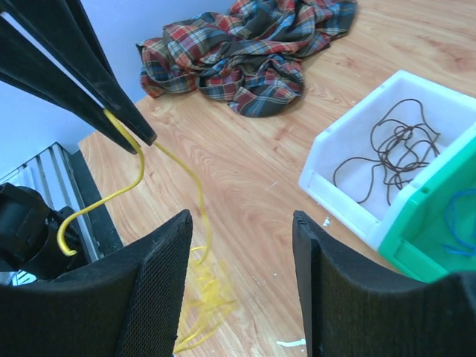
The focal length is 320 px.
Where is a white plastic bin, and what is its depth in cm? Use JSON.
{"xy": [457, 114], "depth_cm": 34.4}
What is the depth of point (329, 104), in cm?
49.7
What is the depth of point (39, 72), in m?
0.100
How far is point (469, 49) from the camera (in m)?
0.478
